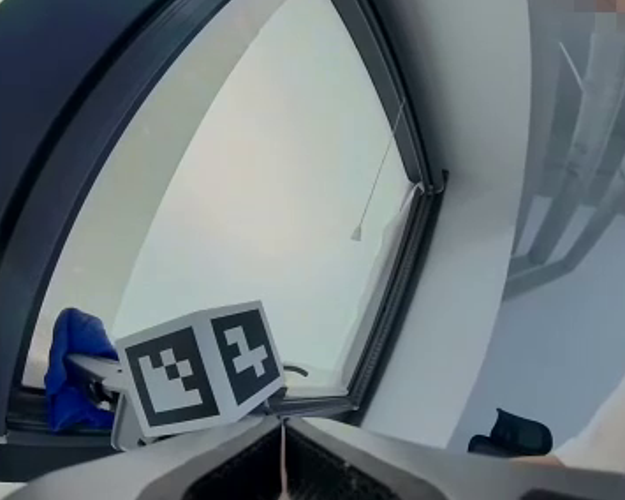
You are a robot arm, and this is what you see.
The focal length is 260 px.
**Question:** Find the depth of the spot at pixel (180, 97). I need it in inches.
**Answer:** About 10.6 in.

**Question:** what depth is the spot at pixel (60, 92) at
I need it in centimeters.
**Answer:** 10.9 cm or so.

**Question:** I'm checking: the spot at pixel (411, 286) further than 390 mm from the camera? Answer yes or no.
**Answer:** yes

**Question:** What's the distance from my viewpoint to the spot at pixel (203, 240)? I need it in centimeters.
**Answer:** That's 33.0 cm.

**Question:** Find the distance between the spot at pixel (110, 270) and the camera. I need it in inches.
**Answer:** About 9.3 in.

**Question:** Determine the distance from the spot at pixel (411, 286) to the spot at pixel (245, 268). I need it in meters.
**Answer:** Looks like 0.610 m.

